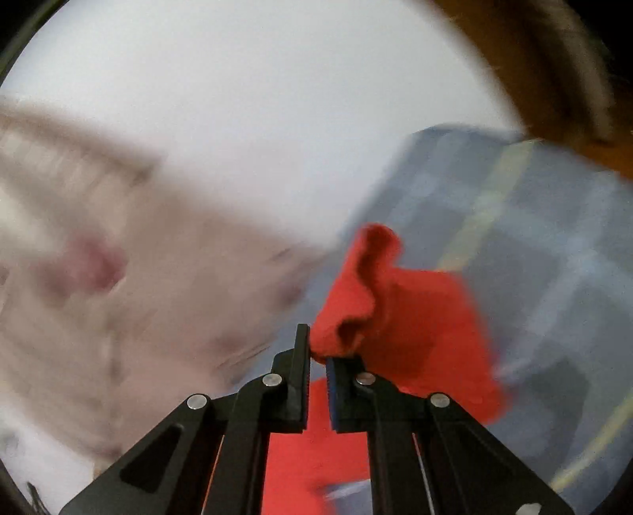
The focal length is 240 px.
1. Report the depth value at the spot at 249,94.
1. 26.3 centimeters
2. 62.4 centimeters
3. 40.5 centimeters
1.
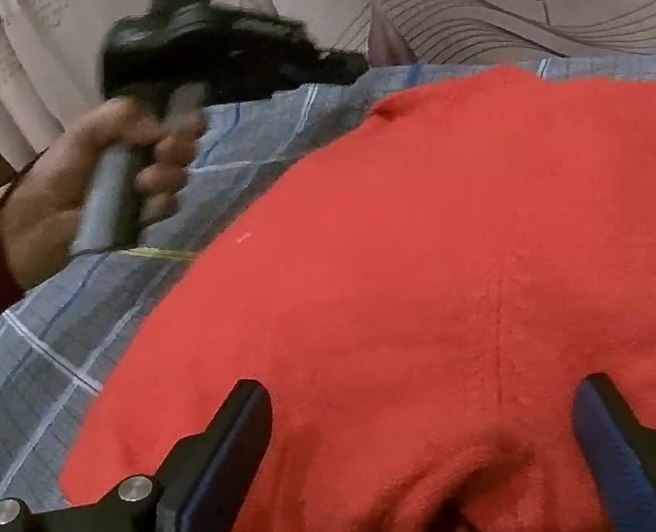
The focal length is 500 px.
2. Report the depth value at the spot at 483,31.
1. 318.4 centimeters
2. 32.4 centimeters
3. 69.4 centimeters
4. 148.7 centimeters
2.
